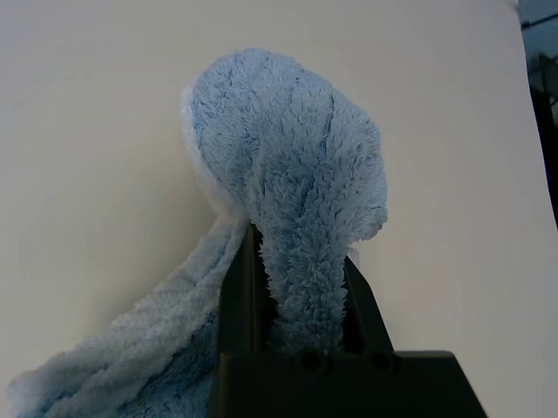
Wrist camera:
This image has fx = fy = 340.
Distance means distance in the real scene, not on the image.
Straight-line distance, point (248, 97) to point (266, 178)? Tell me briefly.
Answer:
It comes to 3.6 centimeters.
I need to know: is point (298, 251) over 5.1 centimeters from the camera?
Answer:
yes
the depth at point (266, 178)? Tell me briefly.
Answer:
Approximately 11.2 centimeters.
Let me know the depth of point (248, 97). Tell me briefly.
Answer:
Point (248, 97) sits about 12.8 centimeters away.
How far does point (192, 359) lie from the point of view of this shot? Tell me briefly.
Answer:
The depth is 10.6 centimeters.
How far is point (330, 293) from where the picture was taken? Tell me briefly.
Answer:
It's roughly 9.7 centimeters from the lens.
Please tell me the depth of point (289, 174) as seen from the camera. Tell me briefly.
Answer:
11.0 centimeters or so.
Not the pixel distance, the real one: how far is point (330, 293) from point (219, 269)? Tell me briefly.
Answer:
Best guess: 4.0 centimeters.
